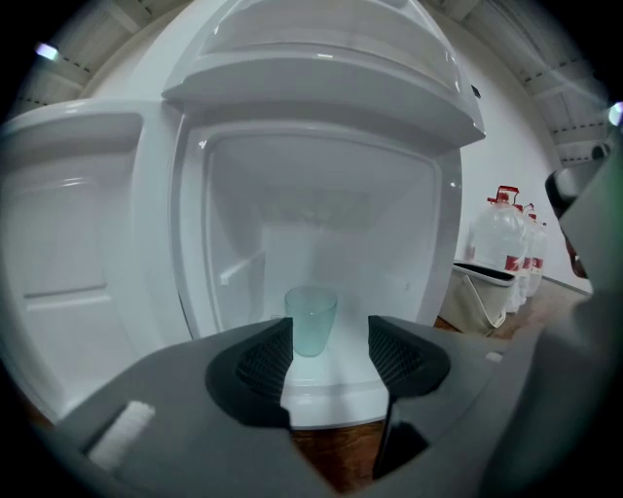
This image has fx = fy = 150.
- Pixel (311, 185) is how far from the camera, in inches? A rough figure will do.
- I'd estimate 10 in.
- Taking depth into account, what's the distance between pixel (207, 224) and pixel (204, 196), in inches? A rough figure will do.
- Approximately 1 in.
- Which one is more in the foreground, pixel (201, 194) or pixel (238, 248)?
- That would be pixel (201, 194).
